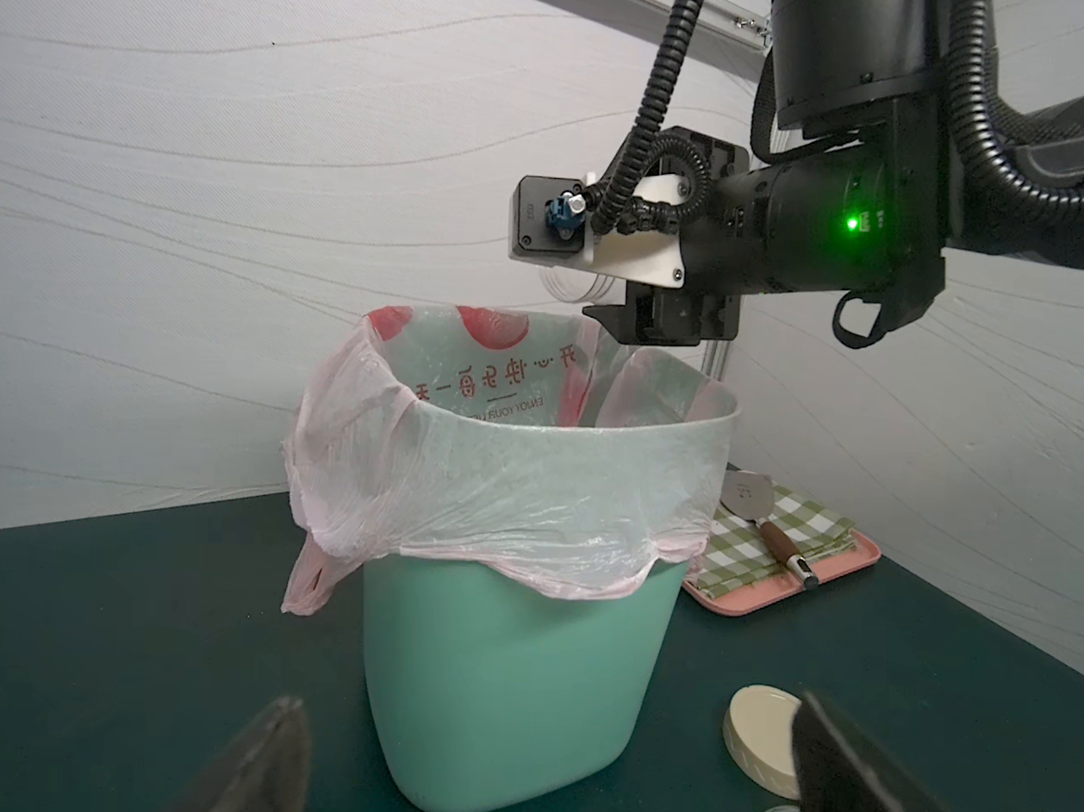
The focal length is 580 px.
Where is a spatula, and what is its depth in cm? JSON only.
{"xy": [750, 497], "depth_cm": 77.8}
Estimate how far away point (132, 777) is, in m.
0.349
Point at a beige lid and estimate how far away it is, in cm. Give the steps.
Location: (762, 709)
Edges: (760, 785), (762, 685)
Span in pixels = sqrt((762 - 760)^2 + (785 - 685)^2) = 100 px
Actual span: about 7.3 cm
Depth = focal length * actual span / span in pixels = 580 * 7.3 / 100 = 42.3 cm
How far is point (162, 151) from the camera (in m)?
0.484
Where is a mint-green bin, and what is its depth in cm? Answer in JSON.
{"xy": [509, 676], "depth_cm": 31.2}
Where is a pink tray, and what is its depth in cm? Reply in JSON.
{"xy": [779, 586], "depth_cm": 62.4}
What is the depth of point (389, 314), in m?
0.359
